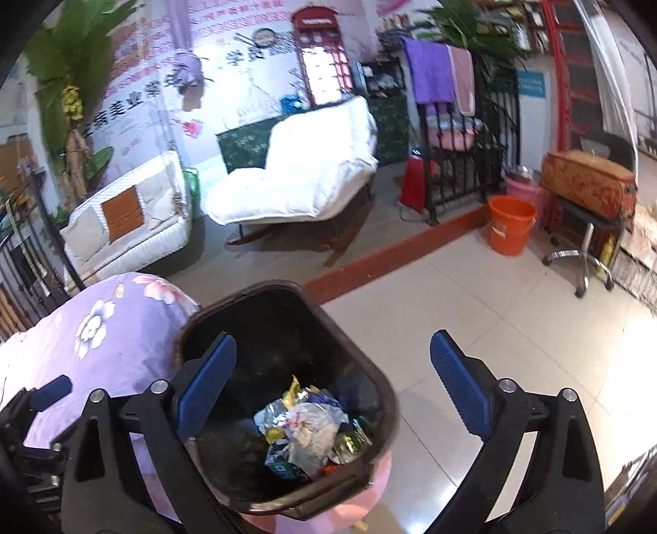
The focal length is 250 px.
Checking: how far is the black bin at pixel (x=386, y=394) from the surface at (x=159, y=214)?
Best guess: 1.570 m.

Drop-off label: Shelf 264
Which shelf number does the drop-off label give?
The drop-off label gives shelf 264.

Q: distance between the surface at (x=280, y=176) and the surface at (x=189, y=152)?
Best guess: 1.417 m.

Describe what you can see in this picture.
Your two dark gripper jaws with blue pads are in front of a black bin holding crumpled wrappers, in a tiled room with white seating on a raised platform, a decorated wall, plants and an office chair.

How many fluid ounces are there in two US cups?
Two US cups hold 16 US fluid ounces.

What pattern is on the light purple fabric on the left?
It has a floral pattern with large flowers.

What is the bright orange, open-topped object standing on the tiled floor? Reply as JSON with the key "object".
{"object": "bucket"}

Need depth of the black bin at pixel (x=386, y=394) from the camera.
The black bin at pixel (x=386, y=394) sits about 0.202 m away.

